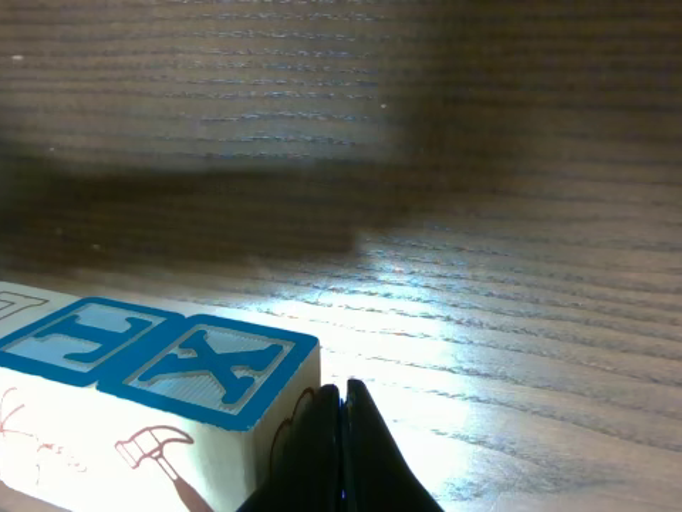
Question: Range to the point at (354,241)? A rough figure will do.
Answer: About 0.13 meters.

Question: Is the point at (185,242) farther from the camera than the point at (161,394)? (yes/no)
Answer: Yes.

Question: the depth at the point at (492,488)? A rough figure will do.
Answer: About 0.15 meters.

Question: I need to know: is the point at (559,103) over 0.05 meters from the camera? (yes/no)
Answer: Yes.

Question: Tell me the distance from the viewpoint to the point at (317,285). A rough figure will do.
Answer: About 0.14 meters.

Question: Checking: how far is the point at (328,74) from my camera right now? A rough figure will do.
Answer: About 0.12 meters.

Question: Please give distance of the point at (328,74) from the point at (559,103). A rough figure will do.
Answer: About 0.06 meters.

